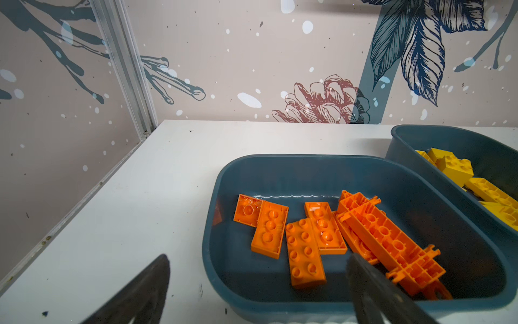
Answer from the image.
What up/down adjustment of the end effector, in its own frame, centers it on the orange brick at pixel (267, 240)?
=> 8 centimetres down
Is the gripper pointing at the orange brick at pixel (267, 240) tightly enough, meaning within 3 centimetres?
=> Nope
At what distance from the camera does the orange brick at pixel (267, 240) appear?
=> About 21 centimetres
